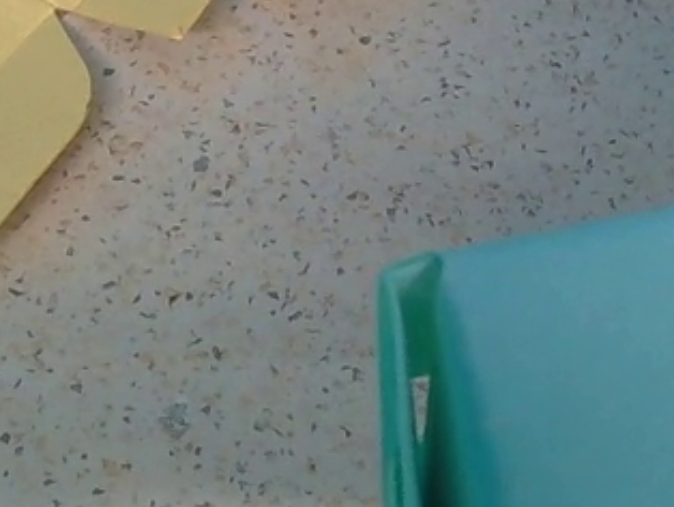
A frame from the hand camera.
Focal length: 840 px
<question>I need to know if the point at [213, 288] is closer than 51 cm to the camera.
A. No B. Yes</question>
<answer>B</answer>
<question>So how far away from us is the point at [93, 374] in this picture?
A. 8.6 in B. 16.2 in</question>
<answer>A</answer>
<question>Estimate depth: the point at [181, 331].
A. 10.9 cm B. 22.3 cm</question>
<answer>B</answer>
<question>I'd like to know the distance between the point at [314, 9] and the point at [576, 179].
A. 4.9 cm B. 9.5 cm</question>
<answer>B</answer>
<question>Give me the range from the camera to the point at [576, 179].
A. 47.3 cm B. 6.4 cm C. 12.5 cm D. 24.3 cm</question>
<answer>D</answer>
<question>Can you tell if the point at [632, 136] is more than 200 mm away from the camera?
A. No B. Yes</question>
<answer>B</answer>
